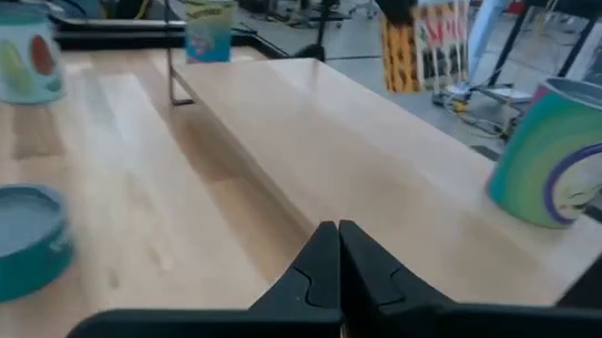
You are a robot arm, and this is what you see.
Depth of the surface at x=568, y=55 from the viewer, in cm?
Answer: 288.3
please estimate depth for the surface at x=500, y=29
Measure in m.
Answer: 3.648
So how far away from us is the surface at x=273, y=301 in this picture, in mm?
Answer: 60
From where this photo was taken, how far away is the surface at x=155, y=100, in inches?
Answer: 17.2
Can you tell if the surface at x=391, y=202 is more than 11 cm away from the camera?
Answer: Yes
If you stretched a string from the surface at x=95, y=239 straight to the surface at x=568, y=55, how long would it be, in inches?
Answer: 141.7
